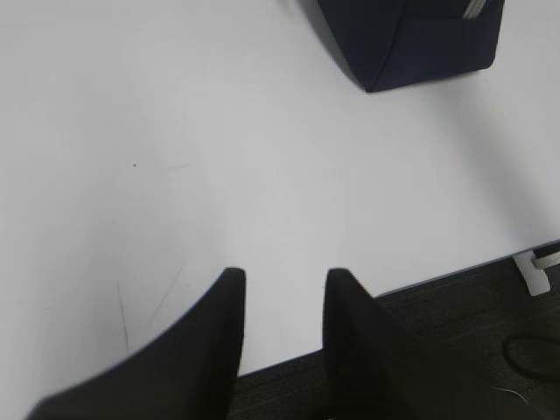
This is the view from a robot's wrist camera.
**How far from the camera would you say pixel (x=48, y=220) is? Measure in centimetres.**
34.4 centimetres

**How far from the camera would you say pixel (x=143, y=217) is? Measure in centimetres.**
35.0 centimetres

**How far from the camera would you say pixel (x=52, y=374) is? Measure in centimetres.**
29.5 centimetres

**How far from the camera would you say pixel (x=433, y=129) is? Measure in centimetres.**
40.5 centimetres

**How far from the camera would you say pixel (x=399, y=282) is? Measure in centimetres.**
33.7 centimetres

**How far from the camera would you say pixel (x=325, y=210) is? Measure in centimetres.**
36.1 centimetres

